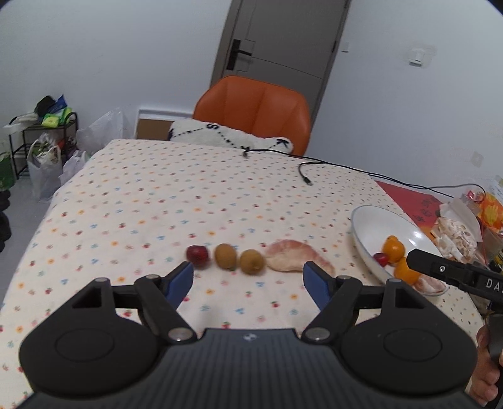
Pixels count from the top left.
Tap the smaller orange fruit located at column 404, row 273 on its right side, camera view. Does the smaller orange fruit located at column 404, row 273 end up farther or closer, relative to the small brown fruit located at column 252, row 263?
Options: closer | farther
-> closer
Which arrow key, left or right, moves a cursor on this image from the smaller orange fruit located at column 404, row 273 toward the small brown fruit located at column 252, row 263?
Options: left | right
-> left
Which way should I slide the crop box to centre the white plate located at column 373, row 223, right or left?
Options: left | right
-> right
